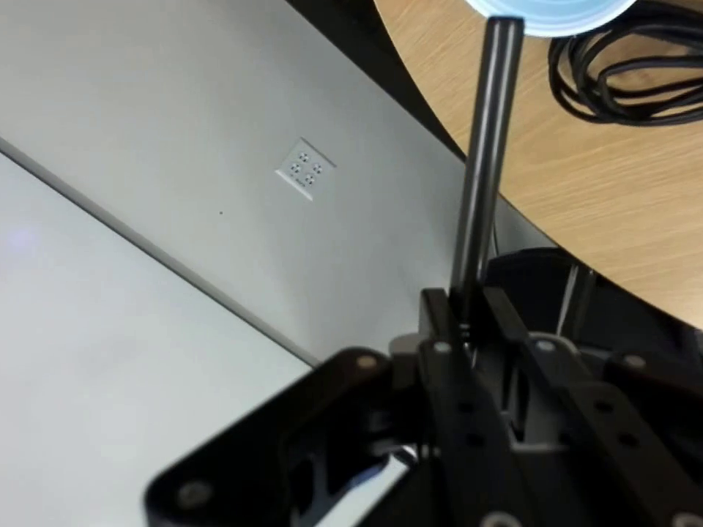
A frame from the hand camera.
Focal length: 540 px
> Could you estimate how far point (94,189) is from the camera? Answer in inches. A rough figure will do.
48 in
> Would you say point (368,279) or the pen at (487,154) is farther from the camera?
point (368,279)
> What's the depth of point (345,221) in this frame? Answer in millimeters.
1486 mm
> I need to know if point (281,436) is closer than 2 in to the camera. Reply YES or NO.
NO
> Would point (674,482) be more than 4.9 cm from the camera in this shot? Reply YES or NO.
YES
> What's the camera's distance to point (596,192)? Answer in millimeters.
489 mm
